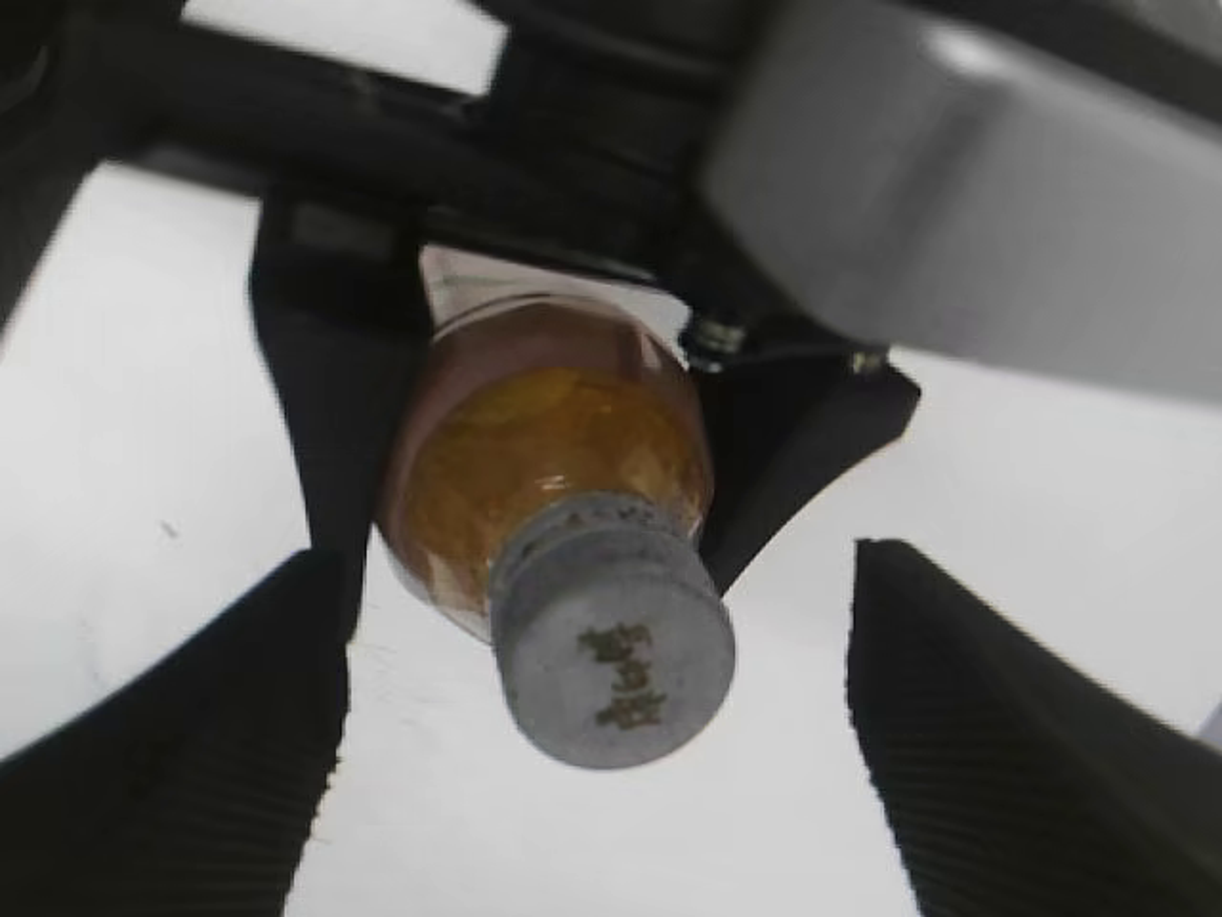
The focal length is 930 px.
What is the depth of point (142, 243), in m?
0.28
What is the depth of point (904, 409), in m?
0.16
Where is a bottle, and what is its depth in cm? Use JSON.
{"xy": [548, 491], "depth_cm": 13.5}
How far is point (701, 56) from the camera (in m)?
0.10
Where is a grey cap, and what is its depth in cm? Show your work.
Position in the image: (613, 635)
Edges: (577, 496), (644, 763)
Span in pixels = sqrt((644 - 577)**2 + (763 - 496)**2) = 275 px
Actual span ~ 3.5 cm
Distance from the camera = focal length * actual span / span in pixels = 930 * 3.5 / 275 = 11.8 cm
